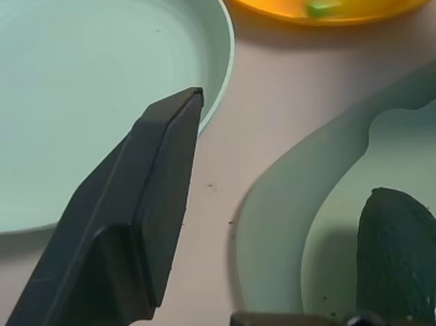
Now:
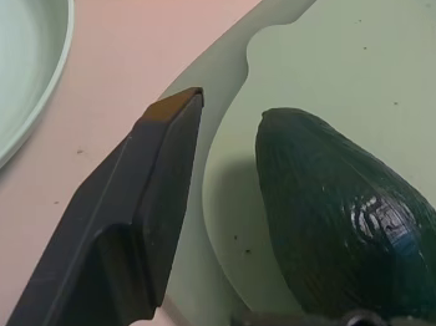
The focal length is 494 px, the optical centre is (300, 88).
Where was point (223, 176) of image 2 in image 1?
[326, 241]
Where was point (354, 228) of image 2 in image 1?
[435, 321]
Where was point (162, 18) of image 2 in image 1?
[302, 83]
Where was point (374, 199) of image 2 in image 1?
out of view
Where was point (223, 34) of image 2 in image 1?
[352, 107]
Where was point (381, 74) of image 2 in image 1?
out of view
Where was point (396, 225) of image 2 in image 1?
out of view
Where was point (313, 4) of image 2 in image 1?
out of view
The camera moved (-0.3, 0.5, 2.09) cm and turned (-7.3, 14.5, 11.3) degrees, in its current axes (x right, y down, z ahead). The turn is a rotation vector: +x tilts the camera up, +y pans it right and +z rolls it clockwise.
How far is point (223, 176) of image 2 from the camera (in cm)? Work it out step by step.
In image 1: (326, 241)
Lens distortion: small
Without the rotation = (326, 241) rotated by (7.3, -14.5, -11.3) degrees = (225, 180)
Shift in y = 180 - 176 = 4 px, too small to triangulate
Depth: about 22.0 cm
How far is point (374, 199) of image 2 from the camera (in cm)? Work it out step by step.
In image 1: out of view, so can't triangulate
Depth: about 15.0 cm
